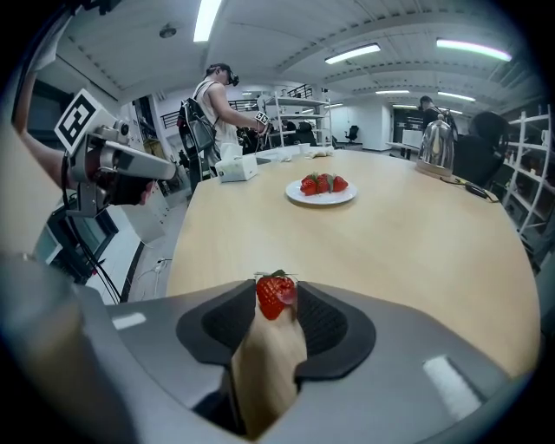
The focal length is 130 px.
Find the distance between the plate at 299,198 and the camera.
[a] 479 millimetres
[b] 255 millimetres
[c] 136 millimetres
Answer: [b] 255 millimetres
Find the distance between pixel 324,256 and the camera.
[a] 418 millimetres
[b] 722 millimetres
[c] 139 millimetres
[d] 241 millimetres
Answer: [c] 139 millimetres
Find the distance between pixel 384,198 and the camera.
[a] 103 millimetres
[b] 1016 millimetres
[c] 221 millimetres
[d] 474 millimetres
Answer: [c] 221 millimetres
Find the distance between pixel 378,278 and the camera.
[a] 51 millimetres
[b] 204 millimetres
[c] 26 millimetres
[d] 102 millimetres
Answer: [d] 102 millimetres
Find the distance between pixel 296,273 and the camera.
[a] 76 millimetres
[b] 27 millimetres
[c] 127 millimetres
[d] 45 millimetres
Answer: [c] 127 millimetres
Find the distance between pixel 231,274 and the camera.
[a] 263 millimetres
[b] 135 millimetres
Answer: [b] 135 millimetres
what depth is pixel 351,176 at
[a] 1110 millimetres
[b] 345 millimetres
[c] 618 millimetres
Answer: [b] 345 millimetres
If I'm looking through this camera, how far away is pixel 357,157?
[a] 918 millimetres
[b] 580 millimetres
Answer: [b] 580 millimetres
